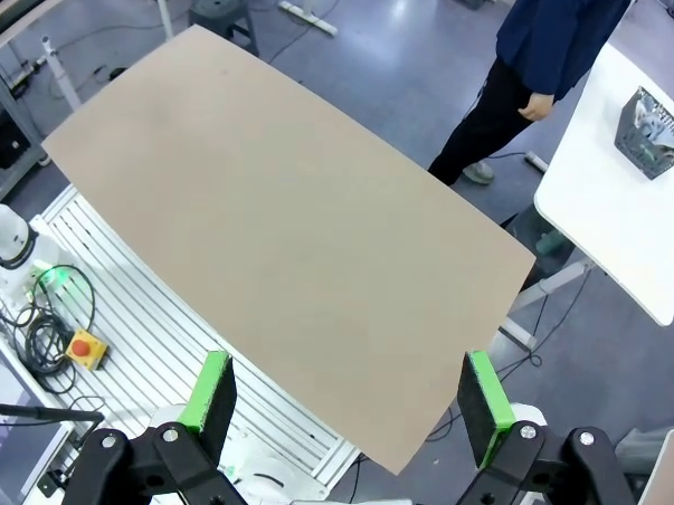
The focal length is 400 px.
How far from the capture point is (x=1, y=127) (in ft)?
5.114

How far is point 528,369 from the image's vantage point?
1.705 metres

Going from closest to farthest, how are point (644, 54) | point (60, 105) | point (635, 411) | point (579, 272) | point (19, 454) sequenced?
1. point (19, 454)
2. point (579, 272)
3. point (635, 411)
4. point (60, 105)
5. point (644, 54)

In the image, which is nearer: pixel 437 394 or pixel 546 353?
pixel 437 394

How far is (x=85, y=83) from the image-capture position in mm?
2060

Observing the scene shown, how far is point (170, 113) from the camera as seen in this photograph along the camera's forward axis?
94.5cm

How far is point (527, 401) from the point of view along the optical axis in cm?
164.7

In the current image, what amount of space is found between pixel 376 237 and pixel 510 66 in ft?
2.436

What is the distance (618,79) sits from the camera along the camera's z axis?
1.275m

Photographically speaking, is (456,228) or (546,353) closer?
(456,228)

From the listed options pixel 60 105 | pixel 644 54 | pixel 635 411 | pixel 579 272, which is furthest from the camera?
pixel 644 54

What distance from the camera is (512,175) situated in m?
2.097

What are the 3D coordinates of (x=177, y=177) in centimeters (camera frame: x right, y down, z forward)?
(-36.9, -17.5, 87.9)

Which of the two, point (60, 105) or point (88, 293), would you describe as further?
point (60, 105)

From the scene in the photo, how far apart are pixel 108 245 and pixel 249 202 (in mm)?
417

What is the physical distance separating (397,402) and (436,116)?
1855 millimetres

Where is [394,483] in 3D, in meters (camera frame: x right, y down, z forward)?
(0.237, 0.953, 1.480)

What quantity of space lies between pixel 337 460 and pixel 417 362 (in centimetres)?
29.2

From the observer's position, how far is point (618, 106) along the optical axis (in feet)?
3.944

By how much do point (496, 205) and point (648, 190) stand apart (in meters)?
0.967

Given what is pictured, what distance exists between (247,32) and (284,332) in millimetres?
1950

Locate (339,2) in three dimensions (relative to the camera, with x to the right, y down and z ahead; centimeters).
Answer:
(1.7, -179.5, 253.5)

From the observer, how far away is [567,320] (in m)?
1.811
